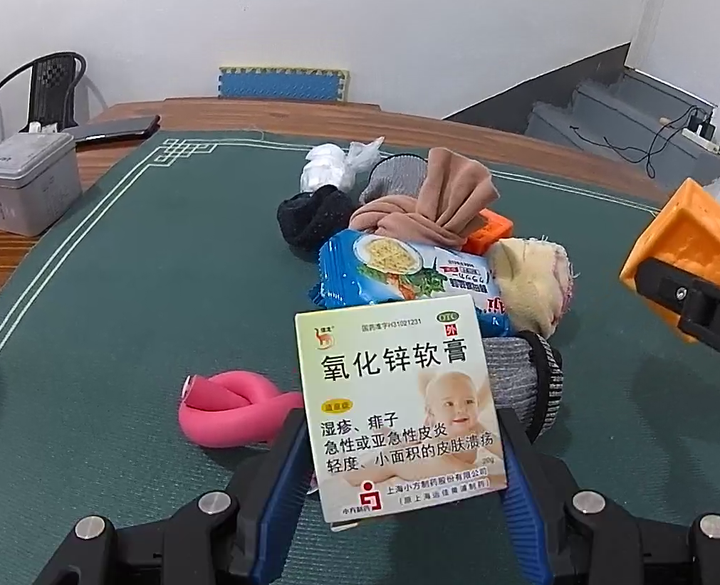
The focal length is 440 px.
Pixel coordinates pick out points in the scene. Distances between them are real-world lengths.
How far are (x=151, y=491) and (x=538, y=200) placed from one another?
46.4 cm

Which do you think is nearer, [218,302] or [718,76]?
[218,302]

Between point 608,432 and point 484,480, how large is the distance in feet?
0.574

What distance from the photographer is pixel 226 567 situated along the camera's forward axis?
62mm

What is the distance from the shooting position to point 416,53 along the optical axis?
177.7cm

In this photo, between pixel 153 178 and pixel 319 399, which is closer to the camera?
pixel 319 399

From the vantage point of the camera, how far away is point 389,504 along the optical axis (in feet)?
0.292

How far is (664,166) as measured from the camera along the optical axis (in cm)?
130.5

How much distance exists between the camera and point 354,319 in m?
0.101

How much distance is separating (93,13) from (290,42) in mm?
998

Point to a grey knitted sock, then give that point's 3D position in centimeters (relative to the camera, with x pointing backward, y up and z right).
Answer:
(528, 381), at (-18.3, -4.0, 7.5)

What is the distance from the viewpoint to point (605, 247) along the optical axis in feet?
1.318

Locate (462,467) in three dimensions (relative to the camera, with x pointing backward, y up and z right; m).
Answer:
(-0.092, -0.040, 0.023)

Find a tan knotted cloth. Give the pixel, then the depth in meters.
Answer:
(431,203), 0.236 meters

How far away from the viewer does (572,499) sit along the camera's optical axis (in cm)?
7.0

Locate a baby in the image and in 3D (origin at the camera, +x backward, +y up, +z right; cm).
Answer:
[399,409], at (-9.6, -2.6, 0.9)

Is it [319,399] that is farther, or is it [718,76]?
[718,76]

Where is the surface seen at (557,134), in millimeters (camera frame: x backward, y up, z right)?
(-1731, 721, 870)

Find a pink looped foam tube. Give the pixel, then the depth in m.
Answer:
[232,409], 0.186 m

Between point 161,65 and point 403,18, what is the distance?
112.3 centimetres

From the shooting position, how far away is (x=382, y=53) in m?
1.768
